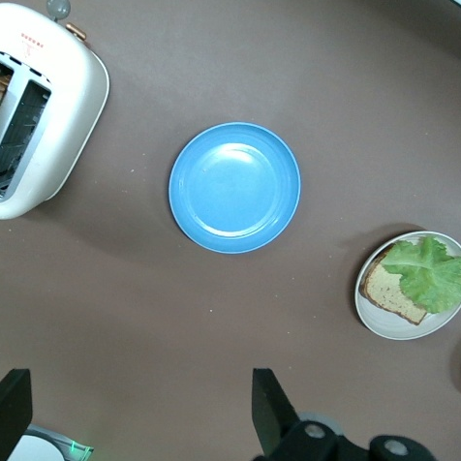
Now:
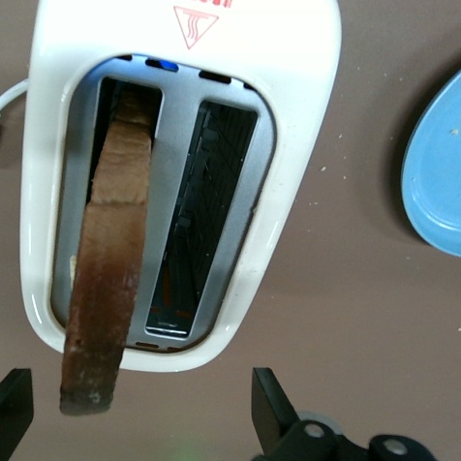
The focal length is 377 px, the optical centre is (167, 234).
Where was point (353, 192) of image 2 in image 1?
[148, 191]
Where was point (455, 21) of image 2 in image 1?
[205, 112]
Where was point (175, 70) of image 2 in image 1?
[20, 64]
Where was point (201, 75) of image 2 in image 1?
[30, 69]
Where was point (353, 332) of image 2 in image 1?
[141, 293]
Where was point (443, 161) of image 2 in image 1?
[197, 185]
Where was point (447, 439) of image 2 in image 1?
[201, 407]
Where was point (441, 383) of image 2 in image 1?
[198, 353]
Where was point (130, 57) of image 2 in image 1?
[3, 53]
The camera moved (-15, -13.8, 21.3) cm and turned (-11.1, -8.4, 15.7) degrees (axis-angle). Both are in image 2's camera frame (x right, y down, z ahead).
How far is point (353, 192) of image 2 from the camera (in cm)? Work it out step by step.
Match in image 1: (148, 191)
Lens distortion: small
With the camera's turn undone = (148, 191) rotated by (11.1, 8.4, -15.7) degrees = (182, 115)
Shift in x = 182 - 353 = -171 px
Pixels from centre = 182 - 167 = 15 px
Depth = (focal length * move right - pixels from centre * move ahead) / shift = (377 * (-15) - 15 * 21.3) / (-171) = (-5655 - 319.5) / (-171) = -5974.5 / (-171) = 34.9 cm
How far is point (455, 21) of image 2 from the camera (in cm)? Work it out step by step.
Match in image 1: (205, 112)
Lens distortion: small
With the camera's turn undone = (205, 112) rotated by (11.1, 8.4, -15.7) degrees = (218, 7)
Shift in x = 218 - 455 = -237 px
Pixels from centre = 218 - 167 = 51 px
Depth = (focal length * move right - pixels from centre * move ahead) / shift = (377 * (-15) - 51 * 21.3) / (-237) = (-5655 - 1086.3) / (-237) = -6741.3 / (-237) = 28.4 cm
